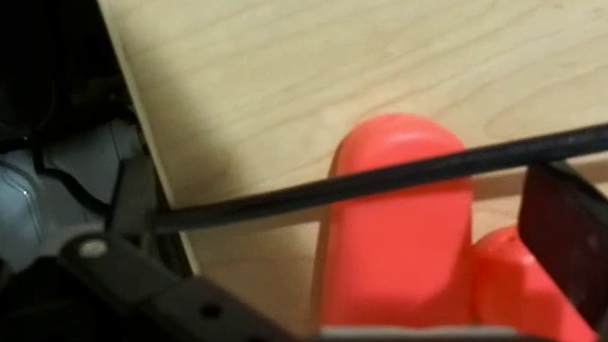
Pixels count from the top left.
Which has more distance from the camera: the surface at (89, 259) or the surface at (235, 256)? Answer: The surface at (235, 256)
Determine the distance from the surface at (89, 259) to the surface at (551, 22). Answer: 142 mm
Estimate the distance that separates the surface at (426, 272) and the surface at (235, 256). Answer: 52 mm
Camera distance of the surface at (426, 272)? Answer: 187 mm
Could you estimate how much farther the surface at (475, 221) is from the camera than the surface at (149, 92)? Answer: 28 mm
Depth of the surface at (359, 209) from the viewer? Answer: 183 mm
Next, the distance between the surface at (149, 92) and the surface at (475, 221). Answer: 100 mm
